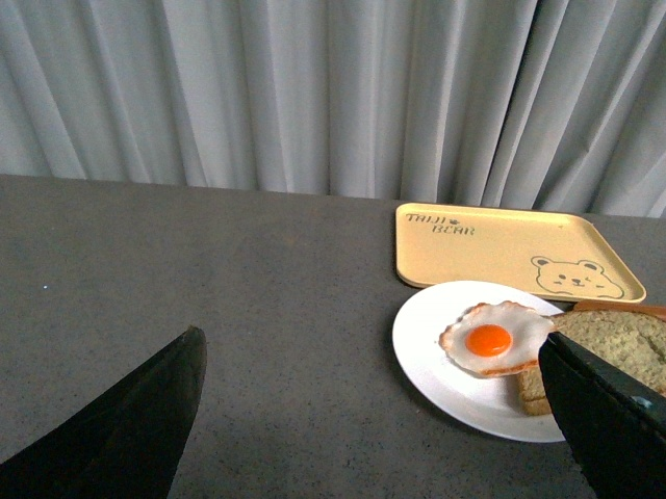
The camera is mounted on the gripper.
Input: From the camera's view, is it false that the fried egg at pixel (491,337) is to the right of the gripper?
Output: no
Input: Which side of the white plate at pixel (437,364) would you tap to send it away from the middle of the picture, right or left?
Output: left
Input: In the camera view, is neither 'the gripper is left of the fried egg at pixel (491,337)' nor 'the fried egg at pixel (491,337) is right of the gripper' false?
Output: yes
